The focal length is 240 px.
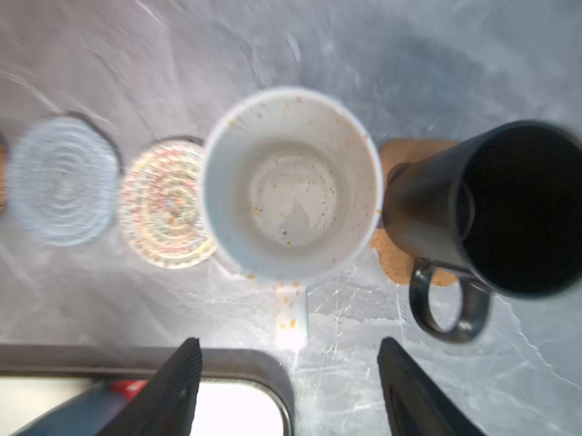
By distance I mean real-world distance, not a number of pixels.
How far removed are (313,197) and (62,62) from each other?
26.2 centimetres

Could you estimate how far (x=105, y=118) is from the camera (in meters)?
0.226

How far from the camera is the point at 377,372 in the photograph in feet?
0.737

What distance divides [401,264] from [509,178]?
0.097m

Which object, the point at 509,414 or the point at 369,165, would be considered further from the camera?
the point at 509,414

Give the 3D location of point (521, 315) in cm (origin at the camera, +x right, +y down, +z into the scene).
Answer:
(20.8, 8.2, 22.0)

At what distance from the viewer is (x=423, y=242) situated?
0.154 m

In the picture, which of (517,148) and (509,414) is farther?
(509,414)

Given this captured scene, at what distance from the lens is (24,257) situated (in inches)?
9.12

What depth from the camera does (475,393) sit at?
22.3 centimetres

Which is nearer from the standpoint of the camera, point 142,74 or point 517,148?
point 517,148

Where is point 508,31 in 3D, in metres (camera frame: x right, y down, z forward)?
(0.197, -0.158, 0.214)

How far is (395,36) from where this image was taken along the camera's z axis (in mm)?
217

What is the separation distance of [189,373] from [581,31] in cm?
38.3

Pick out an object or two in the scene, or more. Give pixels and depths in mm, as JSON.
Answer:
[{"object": "paw-print coaster", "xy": [398, 260], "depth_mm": 216}]

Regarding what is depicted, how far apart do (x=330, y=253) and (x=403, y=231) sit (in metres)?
0.078

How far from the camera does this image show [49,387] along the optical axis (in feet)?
0.748

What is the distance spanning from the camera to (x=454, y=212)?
0.117 meters
